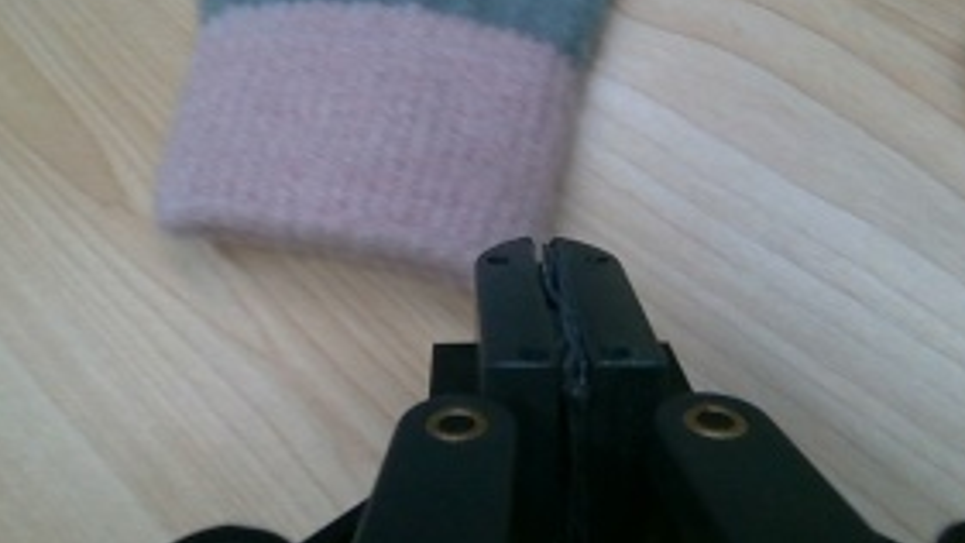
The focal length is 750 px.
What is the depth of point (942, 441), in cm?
13.3
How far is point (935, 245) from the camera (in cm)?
14.4
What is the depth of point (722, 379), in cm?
14.1
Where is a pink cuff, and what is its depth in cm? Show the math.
Location: (372, 128)
Endpoints: (186, 100), (562, 163)
Size in the image = sqrt((562 - 186)^2 + (163 - 100)^2) = 381 px
True size: about 8.6 cm
Depth = focal length * true size / size in the image = 750 * 8.6 / 381 = 16.9 cm
